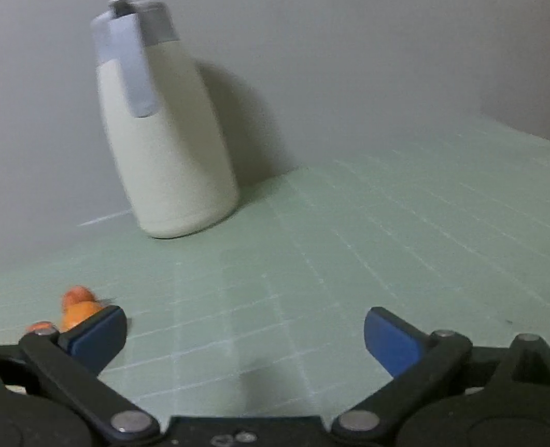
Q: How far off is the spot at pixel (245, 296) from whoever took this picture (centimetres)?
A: 28.5 centimetres
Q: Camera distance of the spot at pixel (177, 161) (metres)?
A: 0.387 metres
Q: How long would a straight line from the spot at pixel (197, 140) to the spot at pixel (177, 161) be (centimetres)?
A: 3.1 centimetres
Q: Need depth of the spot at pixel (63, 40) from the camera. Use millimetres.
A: 432 millimetres
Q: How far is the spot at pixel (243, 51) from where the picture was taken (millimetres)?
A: 485 millimetres
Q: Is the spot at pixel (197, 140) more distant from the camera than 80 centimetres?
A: no
